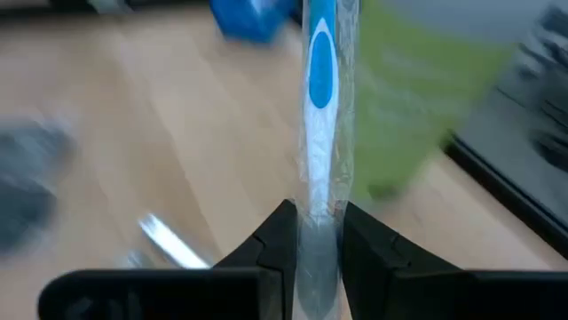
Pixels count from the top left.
Question: Given pixel column 180, row 151 and pixel column 350, row 243, return the one farther from the camera. Tell me briefly.
Answer: The farther one is pixel column 180, row 151.

Question: Looking at this photo, is pixel column 348, row 282 or pixel column 451, row 146 farther from where the picture was taken? Tell me briefly.
Answer: Pixel column 451, row 146, by depth.

Question: How far away does pixel column 41, row 36 sit from the point where this was shot, in cm? Tell me briefly.
Answer: Estimated at 42.1 centimetres.

Question: Estimate depth: pixel column 35, row 59. Measure in cm. Tell me briefly.
Answer: Around 38.3 centimetres.

Question: I'd like the distance from the camera to pixel column 154, row 229. Measure in cm. Tell me briefly.
Answer: It's about 24.7 centimetres away.

